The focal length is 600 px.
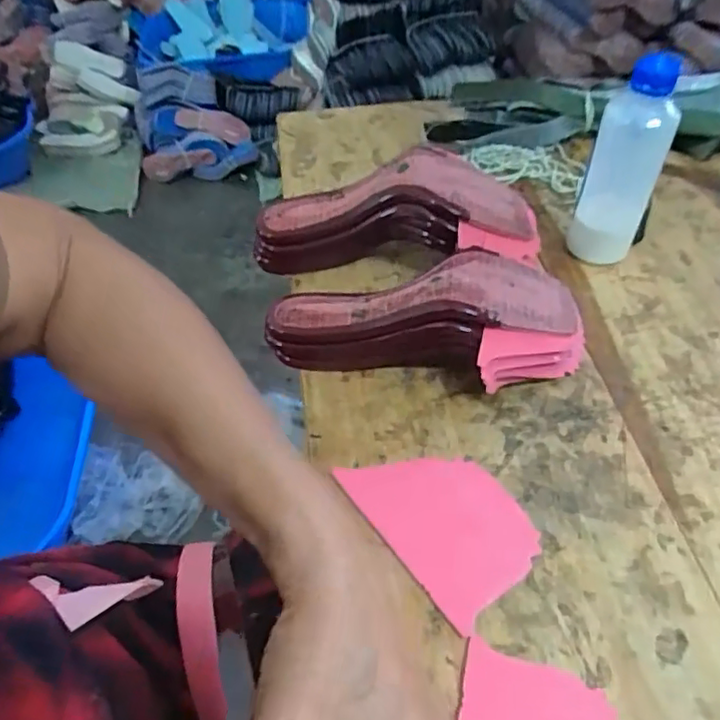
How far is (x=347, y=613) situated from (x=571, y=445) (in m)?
0.28

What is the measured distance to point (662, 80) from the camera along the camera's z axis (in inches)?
18.05

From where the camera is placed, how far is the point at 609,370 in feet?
1.62

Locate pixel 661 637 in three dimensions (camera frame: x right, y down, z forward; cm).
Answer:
(17.9, 16.5, 35.8)

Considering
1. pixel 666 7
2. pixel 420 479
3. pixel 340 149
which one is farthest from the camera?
pixel 666 7

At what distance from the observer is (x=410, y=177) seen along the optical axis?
503 millimetres

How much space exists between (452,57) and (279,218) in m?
1.46

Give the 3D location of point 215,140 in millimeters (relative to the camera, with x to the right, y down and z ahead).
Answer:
(-416, -632, 1739)

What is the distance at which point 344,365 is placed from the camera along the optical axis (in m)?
0.48

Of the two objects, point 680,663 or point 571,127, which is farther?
point 571,127

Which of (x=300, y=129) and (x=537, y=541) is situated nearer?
(x=537, y=541)

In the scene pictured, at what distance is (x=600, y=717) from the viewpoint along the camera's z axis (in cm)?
33.0

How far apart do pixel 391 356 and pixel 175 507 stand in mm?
789

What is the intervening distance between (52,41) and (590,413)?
7.764ft

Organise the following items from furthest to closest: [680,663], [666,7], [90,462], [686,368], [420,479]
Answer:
[666,7], [90,462], [686,368], [420,479], [680,663]

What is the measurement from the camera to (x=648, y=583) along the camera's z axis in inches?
14.90

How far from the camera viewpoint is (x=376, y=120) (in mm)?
729

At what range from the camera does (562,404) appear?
46.8cm

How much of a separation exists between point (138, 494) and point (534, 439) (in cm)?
88.9

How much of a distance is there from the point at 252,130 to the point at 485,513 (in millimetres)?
1649

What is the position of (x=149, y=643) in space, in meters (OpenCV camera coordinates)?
(-0.146, 0.197, 0.420)

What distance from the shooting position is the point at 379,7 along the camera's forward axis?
1.72 metres

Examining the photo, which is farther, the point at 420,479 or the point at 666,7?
the point at 666,7
